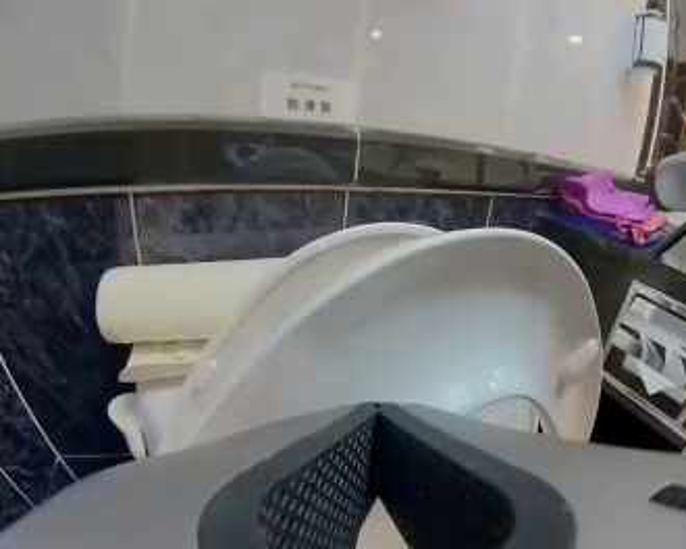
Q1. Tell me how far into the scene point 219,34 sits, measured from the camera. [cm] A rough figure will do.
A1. ~24 cm

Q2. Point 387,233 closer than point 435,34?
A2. yes

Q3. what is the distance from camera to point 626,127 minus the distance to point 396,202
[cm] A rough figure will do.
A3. ~9 cm

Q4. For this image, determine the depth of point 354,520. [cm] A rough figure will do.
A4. ~9 cm

